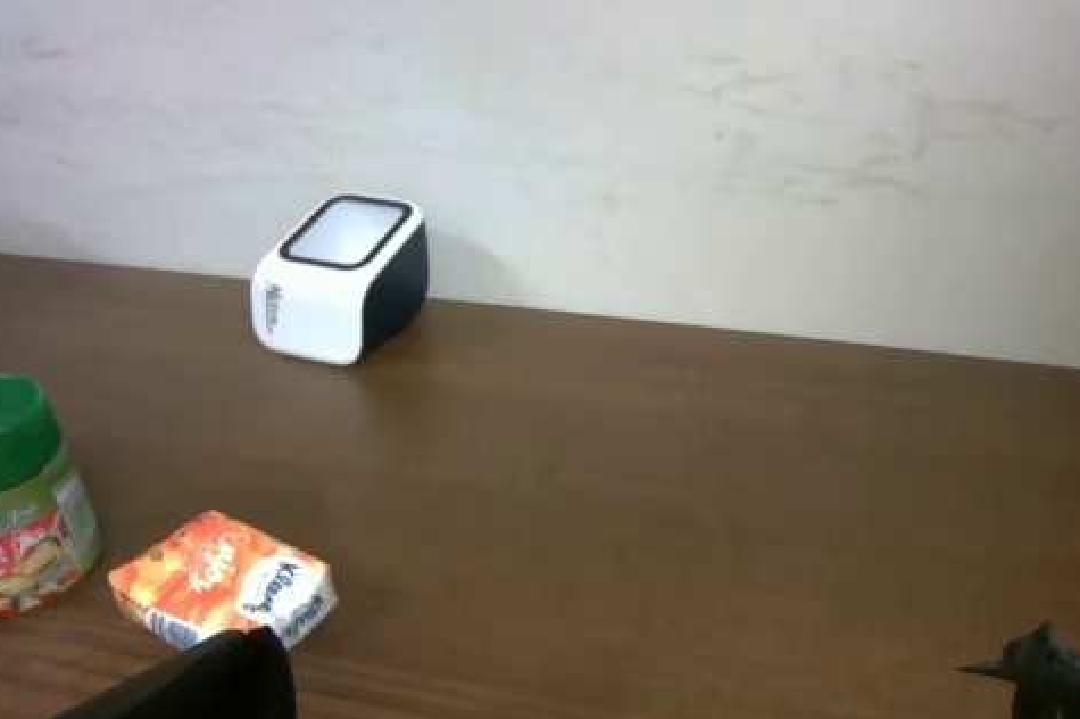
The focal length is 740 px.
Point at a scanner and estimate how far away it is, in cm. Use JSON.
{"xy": [339, 278], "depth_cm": 50.2}
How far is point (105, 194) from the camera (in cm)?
62.8
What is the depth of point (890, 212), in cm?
56.4
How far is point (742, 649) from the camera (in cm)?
32.0
